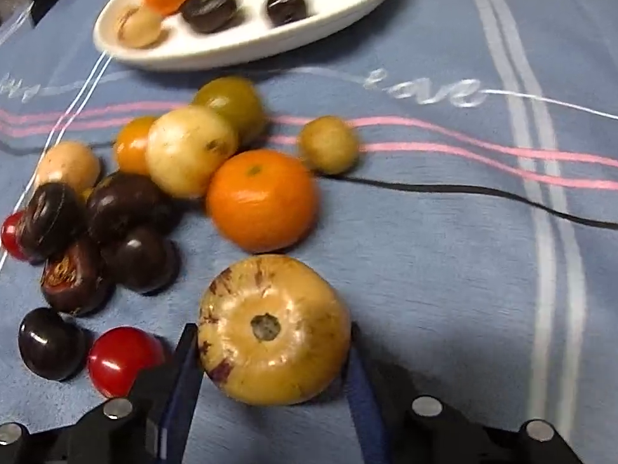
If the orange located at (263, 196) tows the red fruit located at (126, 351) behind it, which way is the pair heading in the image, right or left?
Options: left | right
right
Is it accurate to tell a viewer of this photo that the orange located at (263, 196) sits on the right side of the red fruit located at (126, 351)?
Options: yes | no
yes
